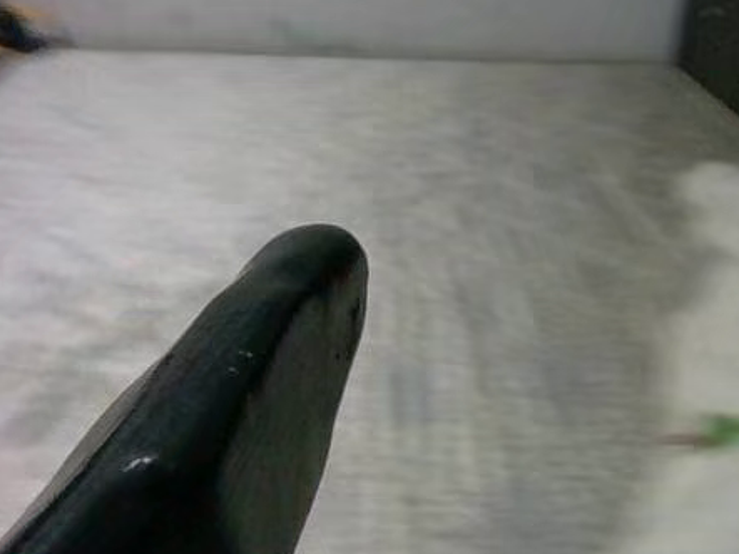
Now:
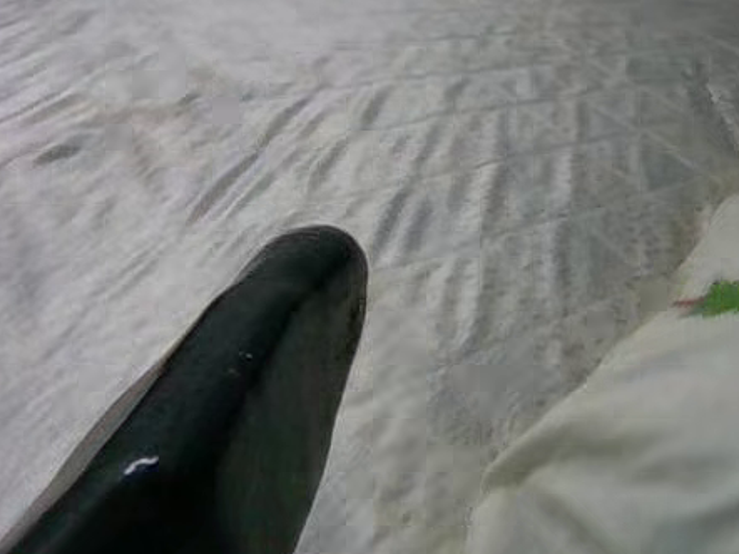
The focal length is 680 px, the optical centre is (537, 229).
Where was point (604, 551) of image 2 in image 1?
out of view
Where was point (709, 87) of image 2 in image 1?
[604, 177]
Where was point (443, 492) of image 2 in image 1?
out of view
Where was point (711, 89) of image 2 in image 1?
[603, 179]
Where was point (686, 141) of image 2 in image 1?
[602, 240]
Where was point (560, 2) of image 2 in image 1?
[442, 116]
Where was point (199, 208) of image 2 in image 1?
hidden
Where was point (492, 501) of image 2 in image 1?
out of view
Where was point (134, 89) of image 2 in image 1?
[72, 322]
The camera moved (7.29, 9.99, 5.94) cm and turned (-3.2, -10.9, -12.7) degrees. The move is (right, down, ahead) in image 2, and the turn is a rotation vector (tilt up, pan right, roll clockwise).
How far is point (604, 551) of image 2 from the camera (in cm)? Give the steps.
Match in image 1: out of view, so can't triangulate
Depth by eye ≈ 31.2 cm
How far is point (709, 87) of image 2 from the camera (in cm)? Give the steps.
Match in image 1: (604, 177)
Lens distortion: small
With the camera's turn undone = (604, 177) rotated by (3.2, 10.9, 12.7) degrees = (753, 167)
Shift in y = 167 − 87 = 80 px
Pixels from centre = 167 − 229 = -62 px
Depth = (focal length × move down − pixels from centre × move ahead) ÷ shift = (680 × 9.99 − (-62) × 5.94) ÷ 80 = (6793.2 − (-368.28)) ÷ 80 = 7161.48 ÷ 80 = 89.5 cm
